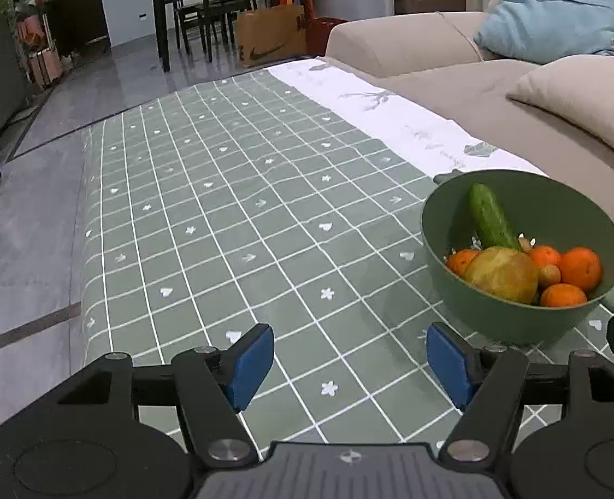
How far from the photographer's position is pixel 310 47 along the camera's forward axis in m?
2.50

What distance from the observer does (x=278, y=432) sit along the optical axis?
296mm

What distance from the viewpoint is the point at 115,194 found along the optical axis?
1.991 feet

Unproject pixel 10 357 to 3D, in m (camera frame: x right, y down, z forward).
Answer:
(-0.843, 0.306, 0.894)

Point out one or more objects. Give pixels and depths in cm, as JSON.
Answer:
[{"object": "green bowl", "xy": [477, 309], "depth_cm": 29.1}, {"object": "green checked tablecloth", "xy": [237, 208], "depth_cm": 53.1}, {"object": "large yellow fruit", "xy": [503, 273], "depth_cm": 28.4}, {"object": "cucumber", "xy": [490, 215], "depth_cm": 36.7}, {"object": "beige sofa", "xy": [512, 110], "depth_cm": 67.2}]

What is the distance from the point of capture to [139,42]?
13.106 ft

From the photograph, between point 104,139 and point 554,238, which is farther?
point 104,139

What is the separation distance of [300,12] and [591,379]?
282.7 centimetres

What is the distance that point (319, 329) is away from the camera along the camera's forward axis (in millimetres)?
370

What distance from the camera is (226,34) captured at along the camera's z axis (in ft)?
10.06

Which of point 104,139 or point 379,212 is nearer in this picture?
point 379,212

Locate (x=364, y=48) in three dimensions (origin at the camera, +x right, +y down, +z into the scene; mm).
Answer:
(142, -525, 970)

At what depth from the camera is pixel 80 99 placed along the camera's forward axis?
2.72m

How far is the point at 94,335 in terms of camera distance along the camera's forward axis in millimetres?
388

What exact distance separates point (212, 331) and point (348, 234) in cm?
18.7

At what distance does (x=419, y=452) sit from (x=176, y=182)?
0.60 meters

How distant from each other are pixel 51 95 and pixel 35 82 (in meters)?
0.51

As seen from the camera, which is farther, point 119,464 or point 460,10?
point 460,10
